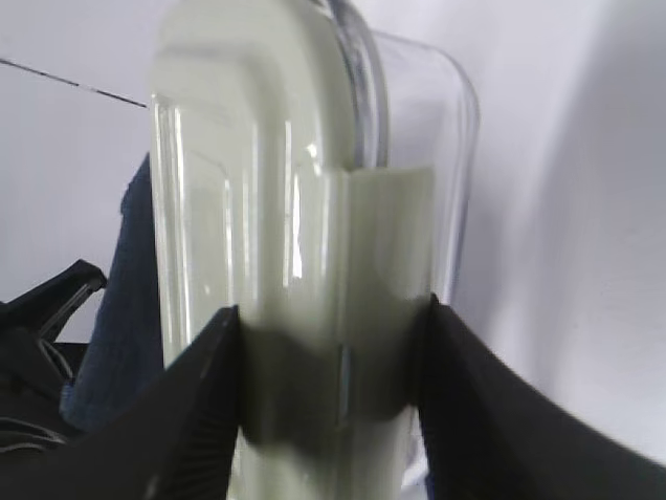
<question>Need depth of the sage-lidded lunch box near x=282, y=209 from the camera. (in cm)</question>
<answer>9.3cm</answer>
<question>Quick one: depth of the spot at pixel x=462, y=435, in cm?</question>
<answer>8.4cm</answer>
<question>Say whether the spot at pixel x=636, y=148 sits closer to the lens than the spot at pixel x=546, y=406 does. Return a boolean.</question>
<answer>False</answer>
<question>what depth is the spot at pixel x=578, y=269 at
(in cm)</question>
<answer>27.1cm</answer>
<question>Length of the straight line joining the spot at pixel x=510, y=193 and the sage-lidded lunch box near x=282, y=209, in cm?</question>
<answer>25.0cm</answer>
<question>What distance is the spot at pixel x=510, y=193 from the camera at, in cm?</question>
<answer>31.2cm</answer>
